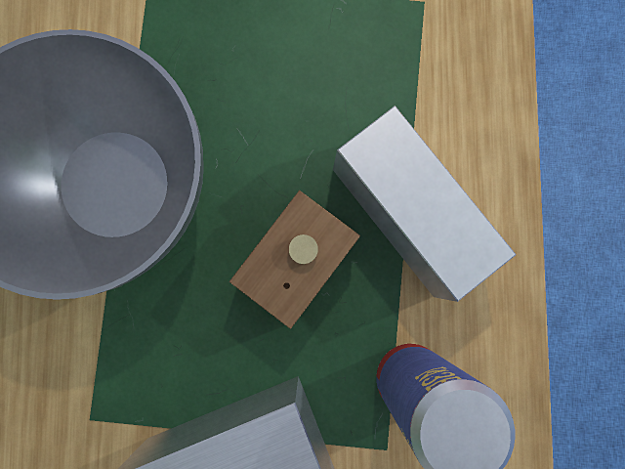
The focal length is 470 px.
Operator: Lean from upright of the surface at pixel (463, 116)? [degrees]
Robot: 90
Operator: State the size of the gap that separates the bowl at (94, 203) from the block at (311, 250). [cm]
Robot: 4.4
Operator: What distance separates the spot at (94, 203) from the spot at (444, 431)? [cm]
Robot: 30.4
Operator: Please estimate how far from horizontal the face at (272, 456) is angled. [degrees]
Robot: 0
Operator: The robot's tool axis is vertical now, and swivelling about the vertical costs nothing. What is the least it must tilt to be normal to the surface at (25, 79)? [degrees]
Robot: 70
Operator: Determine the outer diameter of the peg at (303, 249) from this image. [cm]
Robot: 2.0
